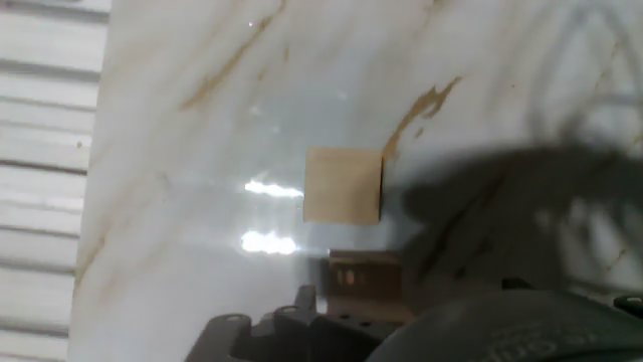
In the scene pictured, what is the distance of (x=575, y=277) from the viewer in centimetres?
34.4

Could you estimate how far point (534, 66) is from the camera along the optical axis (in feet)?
1.159

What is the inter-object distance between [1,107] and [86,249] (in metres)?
0.128

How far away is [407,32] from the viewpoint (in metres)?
0.353

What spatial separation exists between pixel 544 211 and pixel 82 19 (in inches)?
15.03

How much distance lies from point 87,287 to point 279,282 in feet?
0.472

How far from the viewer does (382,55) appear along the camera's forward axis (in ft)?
1.155

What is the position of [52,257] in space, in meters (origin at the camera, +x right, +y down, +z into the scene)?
(-0.208, 0.057, 0.344)

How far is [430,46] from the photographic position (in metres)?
0.353

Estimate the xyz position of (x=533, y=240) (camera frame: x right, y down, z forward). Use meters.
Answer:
(0.156, 0.044, 0.346)

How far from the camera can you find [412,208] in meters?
0.347

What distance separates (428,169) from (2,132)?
0.327 metres

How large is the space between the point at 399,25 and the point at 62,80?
0.262 m

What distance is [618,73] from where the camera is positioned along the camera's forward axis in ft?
1.160

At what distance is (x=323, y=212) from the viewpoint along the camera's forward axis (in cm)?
29.9

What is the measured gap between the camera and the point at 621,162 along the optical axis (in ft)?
1.146

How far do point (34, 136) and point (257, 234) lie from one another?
0.611 feet

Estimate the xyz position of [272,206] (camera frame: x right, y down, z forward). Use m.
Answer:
(-0.042, 0.018, 0.346)
